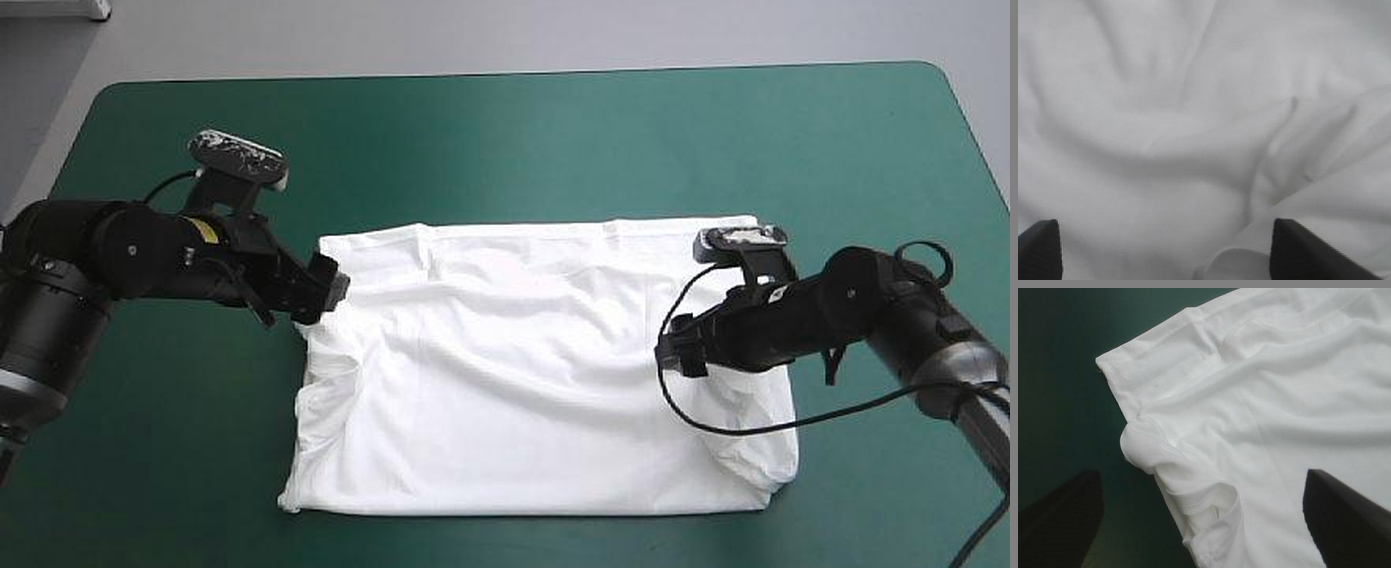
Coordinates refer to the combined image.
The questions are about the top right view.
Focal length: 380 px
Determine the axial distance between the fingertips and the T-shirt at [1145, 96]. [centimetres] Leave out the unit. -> 10.1
